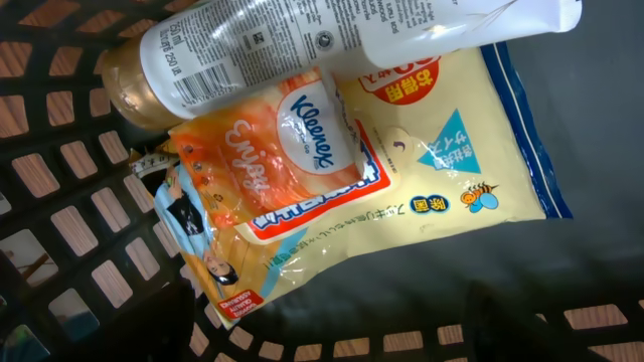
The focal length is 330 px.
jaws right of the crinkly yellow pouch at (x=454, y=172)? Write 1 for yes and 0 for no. 0
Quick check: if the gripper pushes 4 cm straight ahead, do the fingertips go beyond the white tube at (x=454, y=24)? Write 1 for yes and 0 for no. 0
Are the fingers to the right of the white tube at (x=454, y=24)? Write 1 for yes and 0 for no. 0
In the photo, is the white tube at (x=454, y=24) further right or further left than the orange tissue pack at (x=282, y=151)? right
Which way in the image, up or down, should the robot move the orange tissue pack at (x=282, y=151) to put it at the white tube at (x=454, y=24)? up
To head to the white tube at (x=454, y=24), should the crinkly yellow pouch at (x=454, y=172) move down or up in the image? up
